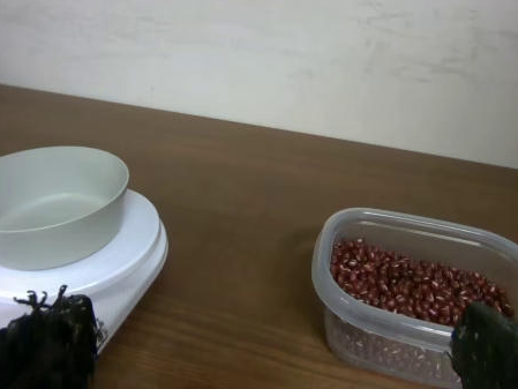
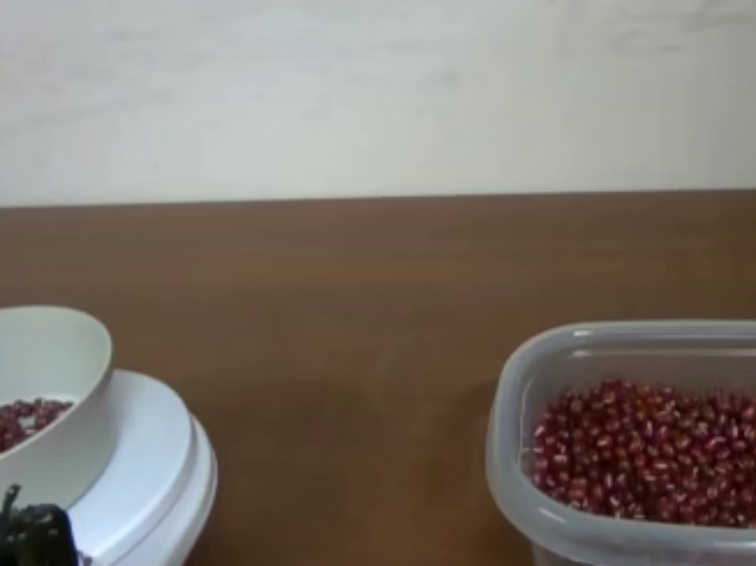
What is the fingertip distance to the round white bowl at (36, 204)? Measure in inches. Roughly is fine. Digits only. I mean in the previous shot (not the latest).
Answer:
12
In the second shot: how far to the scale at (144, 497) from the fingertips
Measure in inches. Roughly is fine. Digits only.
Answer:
10
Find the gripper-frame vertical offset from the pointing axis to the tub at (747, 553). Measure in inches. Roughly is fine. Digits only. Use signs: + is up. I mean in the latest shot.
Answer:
-3
